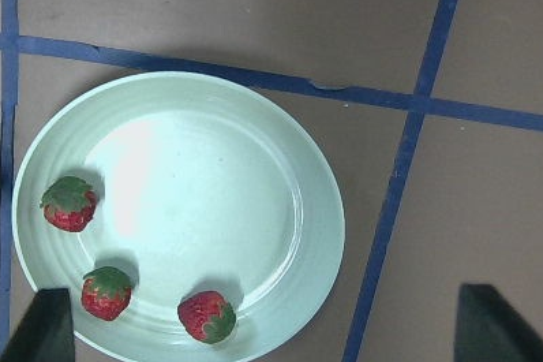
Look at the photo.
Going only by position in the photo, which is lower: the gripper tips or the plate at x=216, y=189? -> the gripper tips
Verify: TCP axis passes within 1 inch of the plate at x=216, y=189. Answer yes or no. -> no
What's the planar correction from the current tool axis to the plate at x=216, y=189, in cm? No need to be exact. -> left: 2 centimeters, then down: 4 centimeters
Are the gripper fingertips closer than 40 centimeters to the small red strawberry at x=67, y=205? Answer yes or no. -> yes
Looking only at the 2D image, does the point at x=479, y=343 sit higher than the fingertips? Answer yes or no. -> no
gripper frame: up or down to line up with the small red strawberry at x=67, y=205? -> down
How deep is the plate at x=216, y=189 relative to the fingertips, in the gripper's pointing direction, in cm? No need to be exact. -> ~22 centimeters
